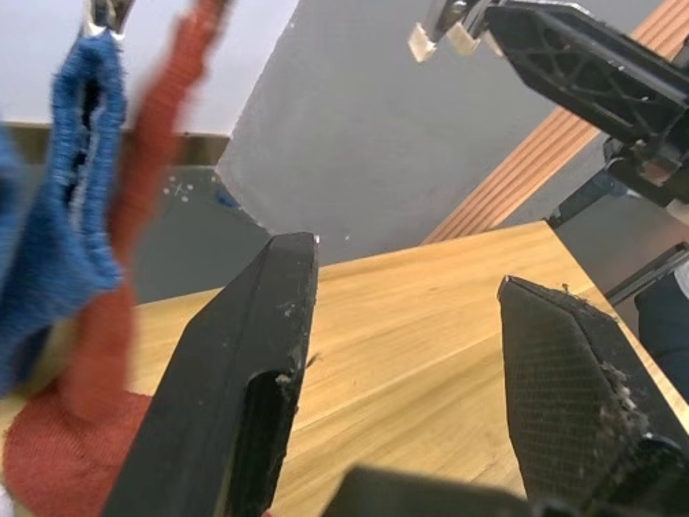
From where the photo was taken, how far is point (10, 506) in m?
0.241

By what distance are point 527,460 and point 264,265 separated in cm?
4.9

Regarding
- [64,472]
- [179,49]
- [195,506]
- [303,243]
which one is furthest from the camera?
[64,472]

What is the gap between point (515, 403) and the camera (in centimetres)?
8.8

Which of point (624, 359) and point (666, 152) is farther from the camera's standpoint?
point (666, 152)

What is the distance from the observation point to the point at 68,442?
26.8cm

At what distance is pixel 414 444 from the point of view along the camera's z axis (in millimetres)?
321

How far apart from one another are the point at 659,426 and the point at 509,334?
0.118ft

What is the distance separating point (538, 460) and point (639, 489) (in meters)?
0.017

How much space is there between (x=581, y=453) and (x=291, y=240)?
52mm

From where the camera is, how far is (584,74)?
157mm

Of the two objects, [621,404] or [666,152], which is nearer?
[621,404]

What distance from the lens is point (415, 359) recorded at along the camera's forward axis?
0.365 m

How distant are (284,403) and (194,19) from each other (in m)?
0.115

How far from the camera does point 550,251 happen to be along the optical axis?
0.532 metres

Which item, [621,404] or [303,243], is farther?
[303,243]

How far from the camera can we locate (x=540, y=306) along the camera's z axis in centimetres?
8.4

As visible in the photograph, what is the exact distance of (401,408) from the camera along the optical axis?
336 mm

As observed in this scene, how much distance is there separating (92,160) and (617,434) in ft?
0.510

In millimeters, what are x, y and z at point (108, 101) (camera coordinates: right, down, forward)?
(-68, -45, 157)

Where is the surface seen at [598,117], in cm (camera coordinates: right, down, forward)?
(8.1, -4.5, 16.6)

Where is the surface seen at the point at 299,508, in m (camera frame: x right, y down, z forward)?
(-0.023, 0.128, 0.279)

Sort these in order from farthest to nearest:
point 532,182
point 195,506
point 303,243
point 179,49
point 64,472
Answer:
point 532,182 > point 64,472 > point 179,49 > point 303,243 > point 195,506
